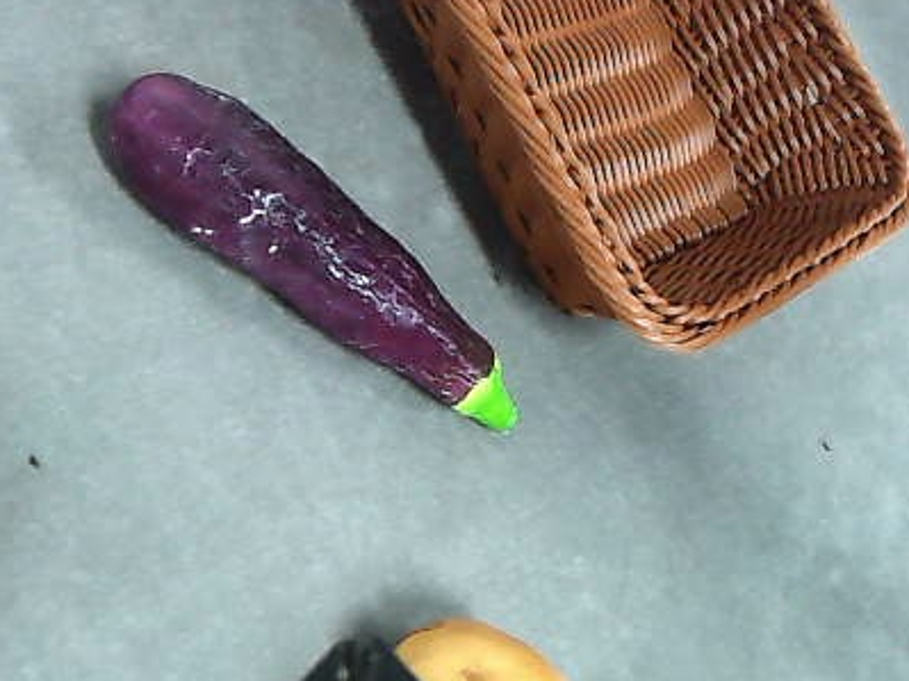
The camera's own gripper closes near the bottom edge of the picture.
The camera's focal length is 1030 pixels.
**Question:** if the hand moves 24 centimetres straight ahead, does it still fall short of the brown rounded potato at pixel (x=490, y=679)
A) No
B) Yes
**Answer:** A) No

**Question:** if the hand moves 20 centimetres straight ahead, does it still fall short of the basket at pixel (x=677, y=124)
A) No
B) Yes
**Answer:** B) Yes

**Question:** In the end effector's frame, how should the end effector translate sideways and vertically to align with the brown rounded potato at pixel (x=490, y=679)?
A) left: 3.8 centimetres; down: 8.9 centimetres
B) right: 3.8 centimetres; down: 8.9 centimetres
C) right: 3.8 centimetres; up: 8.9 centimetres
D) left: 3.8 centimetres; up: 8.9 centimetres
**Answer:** B) right: 3.8 centimetres; down: 8.9 centimetres

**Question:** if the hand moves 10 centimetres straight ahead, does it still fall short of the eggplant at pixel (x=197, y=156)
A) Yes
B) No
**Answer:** A) Yes

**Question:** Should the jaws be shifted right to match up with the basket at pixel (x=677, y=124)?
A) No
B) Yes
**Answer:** B) Yes

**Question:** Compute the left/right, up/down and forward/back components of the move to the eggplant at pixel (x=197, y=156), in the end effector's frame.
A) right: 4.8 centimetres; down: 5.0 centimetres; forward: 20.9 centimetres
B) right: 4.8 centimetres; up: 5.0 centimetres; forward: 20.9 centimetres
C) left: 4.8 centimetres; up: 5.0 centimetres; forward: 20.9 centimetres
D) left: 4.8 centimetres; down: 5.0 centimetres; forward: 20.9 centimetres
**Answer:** C) left: 4.8 centimetres; up: 5.0 centimetres; forward: 20.9 centimetres

